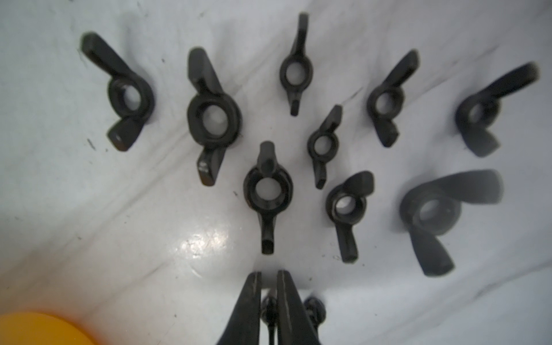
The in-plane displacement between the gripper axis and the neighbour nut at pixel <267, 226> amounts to 0.2 centimetres to the left and 3.7 centimetres up.
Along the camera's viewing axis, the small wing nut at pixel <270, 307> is 9.8 centimetres out.
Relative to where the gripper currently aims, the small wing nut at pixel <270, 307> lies 0.1 centimetres to the left and 1.3 centimetres down.
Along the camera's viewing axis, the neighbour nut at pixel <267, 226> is 7.4 centimetres out.
